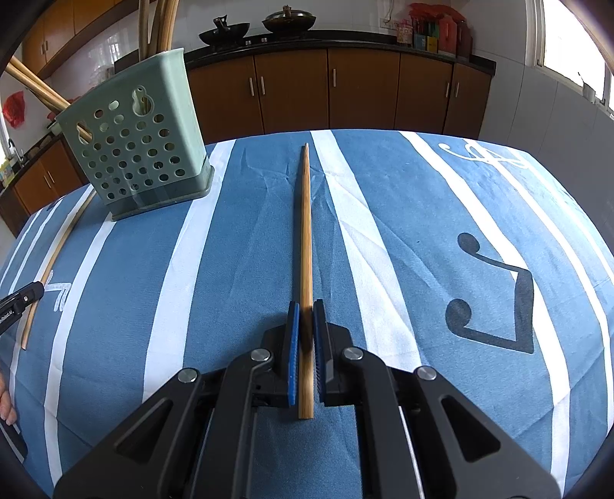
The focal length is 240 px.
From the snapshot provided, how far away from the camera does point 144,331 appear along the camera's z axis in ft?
0.408

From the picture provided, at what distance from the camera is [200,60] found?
851 millimetres

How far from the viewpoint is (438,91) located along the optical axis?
1067 mm

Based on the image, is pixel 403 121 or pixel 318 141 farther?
pixel 403 121

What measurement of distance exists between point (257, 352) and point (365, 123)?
4.851 ft

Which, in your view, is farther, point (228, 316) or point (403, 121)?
point (403, 121)

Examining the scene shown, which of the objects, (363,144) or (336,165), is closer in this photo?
(336,165)

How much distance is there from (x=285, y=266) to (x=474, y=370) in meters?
0.138

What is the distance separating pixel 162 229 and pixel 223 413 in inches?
7.33

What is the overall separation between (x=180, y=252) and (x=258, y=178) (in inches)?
4.21

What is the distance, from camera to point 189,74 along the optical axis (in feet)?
2.935

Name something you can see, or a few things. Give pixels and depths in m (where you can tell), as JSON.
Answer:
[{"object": "black music note", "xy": [524, 310]}, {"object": "white curling clef", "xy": [478, 156], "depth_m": 0.270}, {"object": "holder", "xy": [134, 150], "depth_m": 0.157}]

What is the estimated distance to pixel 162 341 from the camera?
121mm

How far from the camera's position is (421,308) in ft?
0.424

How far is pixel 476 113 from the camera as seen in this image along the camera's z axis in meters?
1.152

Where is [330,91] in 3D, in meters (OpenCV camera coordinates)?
(0.134, -0.873, 1.097)

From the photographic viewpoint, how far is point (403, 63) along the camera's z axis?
950 mm

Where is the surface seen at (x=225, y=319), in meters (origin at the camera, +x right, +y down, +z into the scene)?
(-0.048, 0.042, 0.132)
